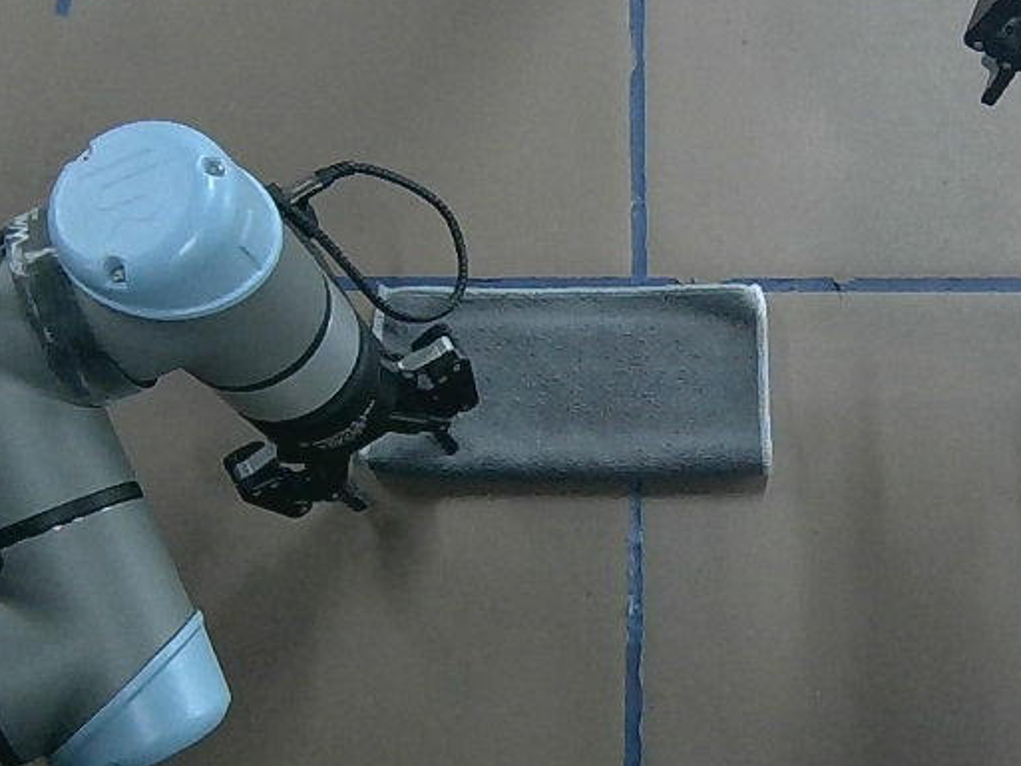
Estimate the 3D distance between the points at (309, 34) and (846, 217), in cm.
39.6
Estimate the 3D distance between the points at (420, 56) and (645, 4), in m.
0.161
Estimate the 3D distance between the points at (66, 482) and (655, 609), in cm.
36.5
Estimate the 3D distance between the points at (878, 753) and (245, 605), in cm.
37.9
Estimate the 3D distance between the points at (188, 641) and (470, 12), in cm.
55.7
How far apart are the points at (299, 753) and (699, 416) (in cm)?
30.6
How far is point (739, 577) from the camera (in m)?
0.827
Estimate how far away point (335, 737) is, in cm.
79.5
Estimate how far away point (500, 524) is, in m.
0.842
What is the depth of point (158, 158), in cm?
52.8
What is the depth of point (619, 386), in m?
0.863
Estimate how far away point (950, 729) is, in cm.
79.7
